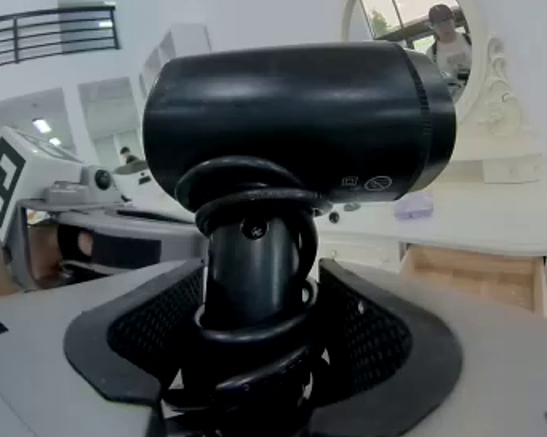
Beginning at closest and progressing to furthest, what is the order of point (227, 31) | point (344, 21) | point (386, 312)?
point (386, 312), point (344, 21), point (227, 31)

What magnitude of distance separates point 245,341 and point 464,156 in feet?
2.63

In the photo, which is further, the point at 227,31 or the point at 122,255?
the point at 227,31

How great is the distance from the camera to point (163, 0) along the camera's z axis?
1.45 m

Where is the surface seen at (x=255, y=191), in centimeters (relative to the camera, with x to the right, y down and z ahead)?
(-0.7, -1.1, 9.6)

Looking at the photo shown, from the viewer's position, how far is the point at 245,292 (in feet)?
0.33

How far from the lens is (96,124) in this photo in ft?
8.99

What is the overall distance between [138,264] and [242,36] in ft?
4.71

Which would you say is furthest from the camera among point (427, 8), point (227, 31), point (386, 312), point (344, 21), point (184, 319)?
point (227, 31)

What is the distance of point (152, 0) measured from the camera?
1569 millimetres

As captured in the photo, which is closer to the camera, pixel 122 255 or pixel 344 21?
pixel 122 255

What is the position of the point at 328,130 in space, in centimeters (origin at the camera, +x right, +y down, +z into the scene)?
(2.3, -3.4, 9.1)

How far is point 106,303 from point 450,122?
5.93 inches

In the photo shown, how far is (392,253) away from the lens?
2.061ft

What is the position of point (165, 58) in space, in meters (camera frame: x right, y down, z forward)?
(-0.765, -1.081, 1.328)

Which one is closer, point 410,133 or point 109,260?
point 410,133

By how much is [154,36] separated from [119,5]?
5.565ft

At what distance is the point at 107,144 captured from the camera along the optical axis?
9.616ft

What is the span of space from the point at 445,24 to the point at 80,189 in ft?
3.28

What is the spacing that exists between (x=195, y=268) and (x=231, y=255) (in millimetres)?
18

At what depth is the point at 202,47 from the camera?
50.52 inches

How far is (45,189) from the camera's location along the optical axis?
12.7 cm

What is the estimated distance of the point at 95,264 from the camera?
12.9cm
